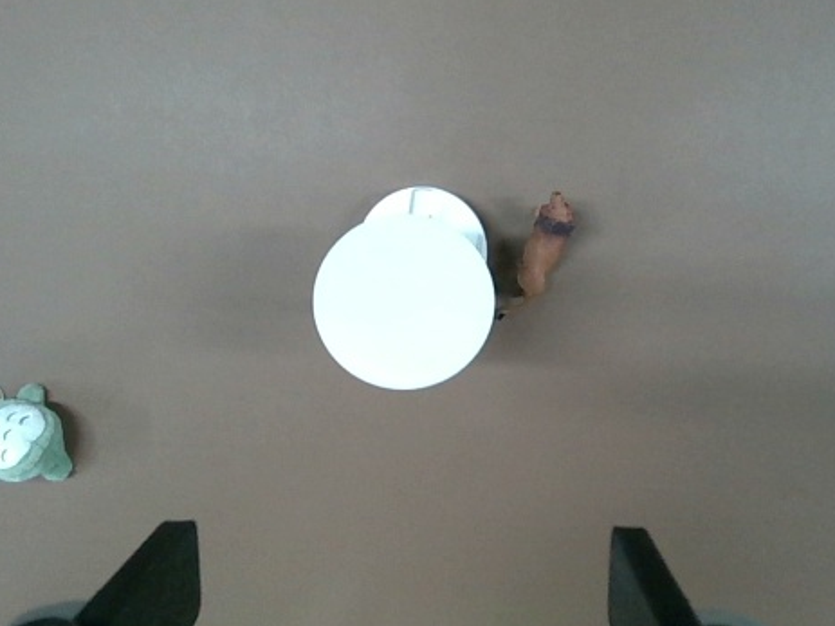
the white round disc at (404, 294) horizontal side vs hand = Left.
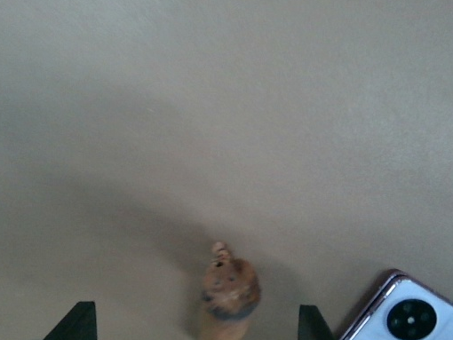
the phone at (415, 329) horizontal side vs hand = Right.
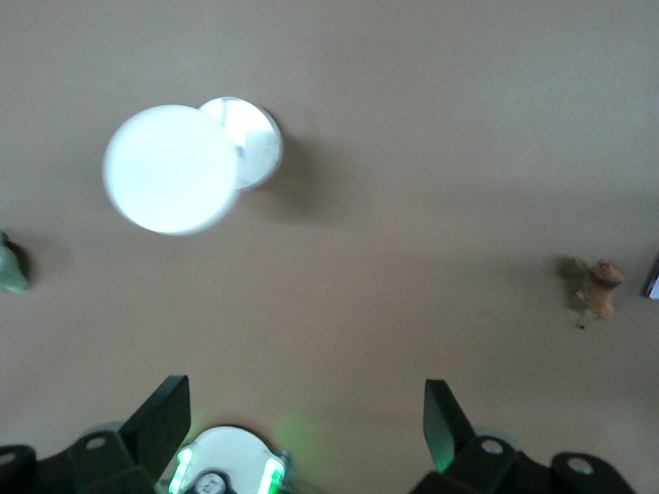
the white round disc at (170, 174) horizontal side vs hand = Left.
